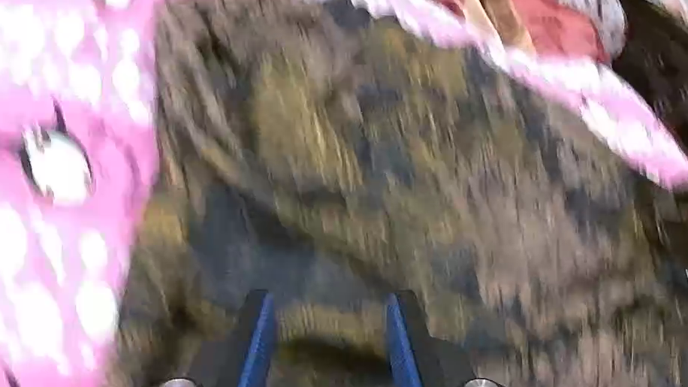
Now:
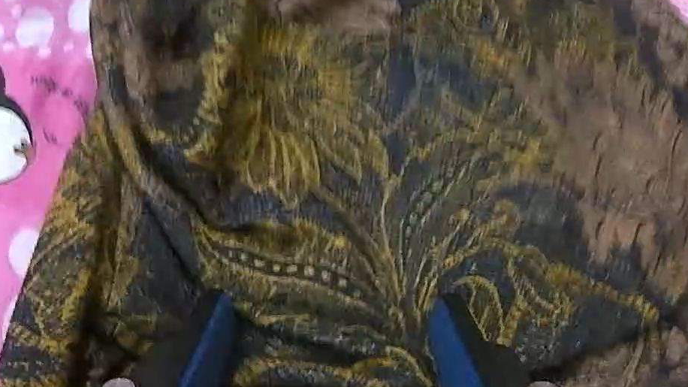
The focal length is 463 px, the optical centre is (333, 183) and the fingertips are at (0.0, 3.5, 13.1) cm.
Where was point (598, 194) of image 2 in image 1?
[493, 264]
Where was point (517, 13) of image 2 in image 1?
[449, 123]
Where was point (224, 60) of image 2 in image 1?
[244, 137]
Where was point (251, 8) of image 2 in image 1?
[259, 99]
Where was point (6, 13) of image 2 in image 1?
[62, 60]
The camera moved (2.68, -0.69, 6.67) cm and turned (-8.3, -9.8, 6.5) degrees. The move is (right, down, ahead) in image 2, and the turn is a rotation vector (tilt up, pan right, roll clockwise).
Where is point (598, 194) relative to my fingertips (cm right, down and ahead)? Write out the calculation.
Same point in image 1: (493, 264)
Lens distortion: too large to triangulate
Depth ≈ 16.0 cm
Right of the camera ≈ 10.4 cm
Down from the camera ≈ 0.4 cm
From the fingertips = (right, down, depth) - fingertips = (10.4, 0.4, 16.0) - (0.0, 3.5, 13.1) = (10.4, -3.1, 2.9) cm
Is that point where the fingertips would close? no
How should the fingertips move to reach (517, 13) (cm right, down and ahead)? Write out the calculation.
Same point in image 1: (449, 123)
Lens distortion: too large to triangulate
Depth ≈ 20.4 cm
Right of the camera ≈ 9.0 cm
Down from the camera ≈ -8.3 cm
From the fingertips = (right, down, depth) - fingertips = (9.0, -8.3, 20.4) - (0.0, 3.5, 13.1) = (9.0, -11.8, 7.3) cm
Is that point where the fingertips would close? no
